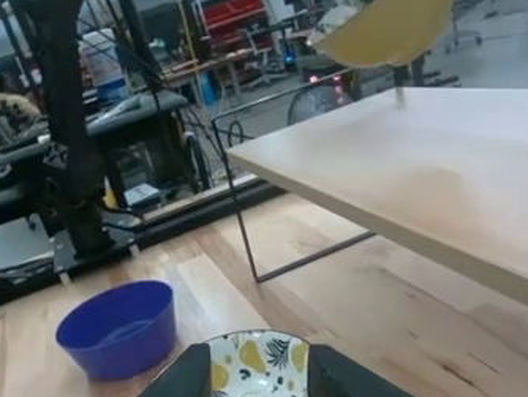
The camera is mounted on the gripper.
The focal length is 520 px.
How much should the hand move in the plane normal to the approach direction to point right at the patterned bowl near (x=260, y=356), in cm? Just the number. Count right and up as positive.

(2.4, -12.8)

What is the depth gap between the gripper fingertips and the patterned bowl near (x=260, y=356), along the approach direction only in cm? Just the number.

22.6

